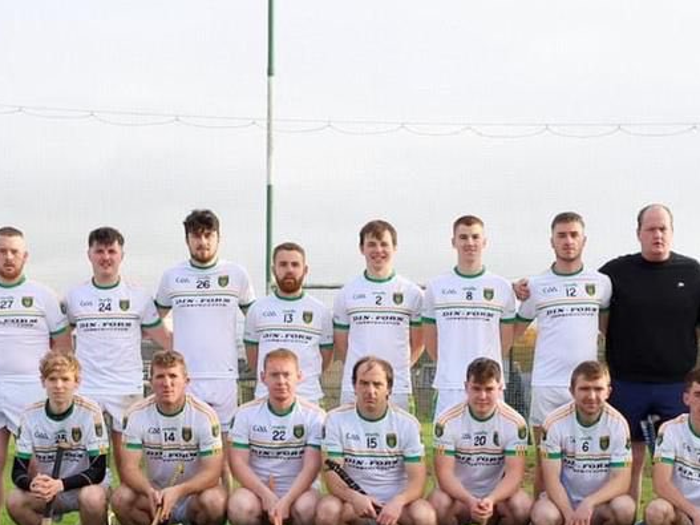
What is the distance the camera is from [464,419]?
7582 millimetres

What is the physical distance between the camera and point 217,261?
855cm

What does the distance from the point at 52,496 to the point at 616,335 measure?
9.84ft

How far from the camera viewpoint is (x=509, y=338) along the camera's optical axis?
8.56 meters

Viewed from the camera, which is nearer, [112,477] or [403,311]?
[403,311]

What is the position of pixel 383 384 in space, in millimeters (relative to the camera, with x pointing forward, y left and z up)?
(7483, -170, -598)

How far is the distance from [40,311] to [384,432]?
2.06m

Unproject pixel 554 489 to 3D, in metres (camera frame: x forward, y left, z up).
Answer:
(7.38, -1.00, -1.10)

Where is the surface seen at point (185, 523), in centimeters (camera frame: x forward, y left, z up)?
(771, 81, -129)

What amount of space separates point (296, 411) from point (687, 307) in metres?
2.12

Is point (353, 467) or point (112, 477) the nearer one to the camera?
point (353, 467)

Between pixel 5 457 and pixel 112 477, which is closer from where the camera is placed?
pixel 5 457

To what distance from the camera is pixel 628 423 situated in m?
7.99

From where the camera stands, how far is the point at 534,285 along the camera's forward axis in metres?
8.21

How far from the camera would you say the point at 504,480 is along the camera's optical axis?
7.48 m

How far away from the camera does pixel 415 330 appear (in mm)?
8508

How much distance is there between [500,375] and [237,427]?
4.46 feet

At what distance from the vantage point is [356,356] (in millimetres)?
8326

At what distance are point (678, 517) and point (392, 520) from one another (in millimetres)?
1352

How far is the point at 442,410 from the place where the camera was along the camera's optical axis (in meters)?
7.97

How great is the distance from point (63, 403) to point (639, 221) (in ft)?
10.4
